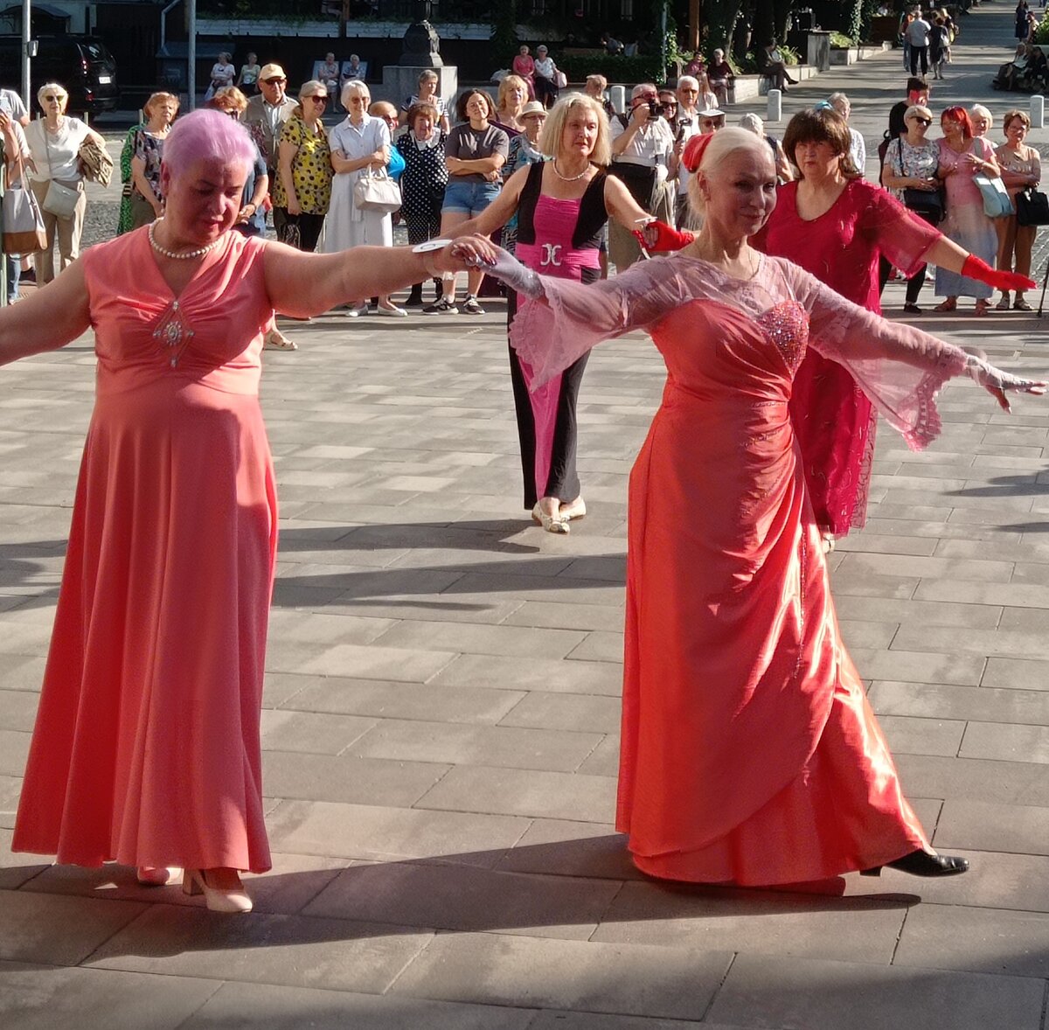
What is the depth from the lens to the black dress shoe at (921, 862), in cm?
462.1
